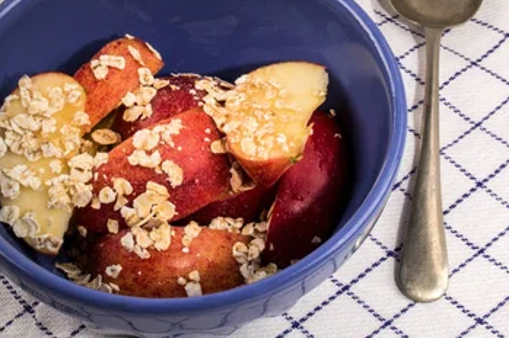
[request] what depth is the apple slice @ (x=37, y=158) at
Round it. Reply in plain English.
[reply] It's about 0.53 m away.
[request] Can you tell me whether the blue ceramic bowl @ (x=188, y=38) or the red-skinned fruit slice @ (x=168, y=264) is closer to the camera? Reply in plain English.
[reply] Looks like the red-skinned fruit slice.
